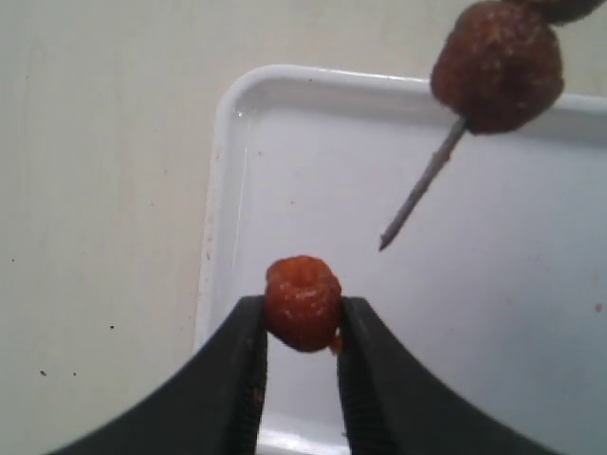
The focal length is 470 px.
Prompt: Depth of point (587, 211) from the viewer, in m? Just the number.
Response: 0.208

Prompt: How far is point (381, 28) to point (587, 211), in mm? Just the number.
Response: 122

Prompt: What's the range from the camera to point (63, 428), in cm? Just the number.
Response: 27.2

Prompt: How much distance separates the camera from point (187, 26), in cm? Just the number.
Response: 22.5

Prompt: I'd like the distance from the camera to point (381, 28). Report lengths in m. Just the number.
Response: 0.211

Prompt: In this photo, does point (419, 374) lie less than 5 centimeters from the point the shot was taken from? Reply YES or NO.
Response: NO

